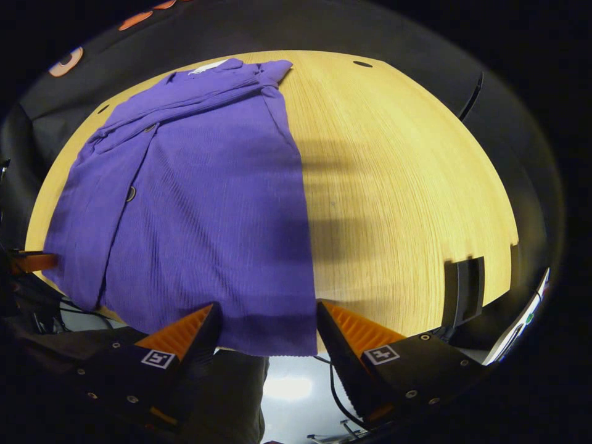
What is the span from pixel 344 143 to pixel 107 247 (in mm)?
285

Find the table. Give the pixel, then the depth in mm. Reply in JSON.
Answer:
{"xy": [411, 185], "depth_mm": 183}

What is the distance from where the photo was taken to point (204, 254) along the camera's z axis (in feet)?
0.479

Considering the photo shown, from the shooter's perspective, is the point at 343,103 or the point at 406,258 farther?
the point at 343,103

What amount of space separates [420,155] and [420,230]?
0.114m

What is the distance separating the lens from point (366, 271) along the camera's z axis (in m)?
0.152

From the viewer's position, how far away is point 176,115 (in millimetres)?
199

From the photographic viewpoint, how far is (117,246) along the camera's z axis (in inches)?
5.44

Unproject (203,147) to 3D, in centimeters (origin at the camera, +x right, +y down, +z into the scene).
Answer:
(-9.7, -9.5, 18.6)

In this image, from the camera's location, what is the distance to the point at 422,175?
18.8 cm

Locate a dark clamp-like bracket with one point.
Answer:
(463, 290)

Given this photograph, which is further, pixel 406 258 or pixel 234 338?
pixel 406 258

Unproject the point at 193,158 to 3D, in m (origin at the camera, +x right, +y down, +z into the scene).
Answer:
(-0.104, -0.077, 0.180)

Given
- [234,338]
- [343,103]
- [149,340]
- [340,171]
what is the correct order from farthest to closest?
[343,103], [340,171], [234,338], [149,340]

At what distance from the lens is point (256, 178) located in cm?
17.3

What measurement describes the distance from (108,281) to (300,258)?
0.640ft

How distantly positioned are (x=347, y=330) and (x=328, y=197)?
4.79 inches

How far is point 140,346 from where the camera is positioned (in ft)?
0.201

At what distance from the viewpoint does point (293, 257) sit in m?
0.152
